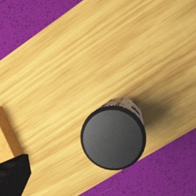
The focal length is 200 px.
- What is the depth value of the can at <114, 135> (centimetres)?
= 19.4
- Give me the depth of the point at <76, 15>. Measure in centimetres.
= 31.6
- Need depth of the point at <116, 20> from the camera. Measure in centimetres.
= 30.5
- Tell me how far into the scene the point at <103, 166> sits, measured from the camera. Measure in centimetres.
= 19.9
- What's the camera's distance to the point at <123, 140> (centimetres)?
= 19.3
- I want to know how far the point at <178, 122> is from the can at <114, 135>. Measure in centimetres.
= 15.0
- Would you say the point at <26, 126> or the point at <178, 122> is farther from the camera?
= point at <26, 126>
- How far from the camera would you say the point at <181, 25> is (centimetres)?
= 28.9
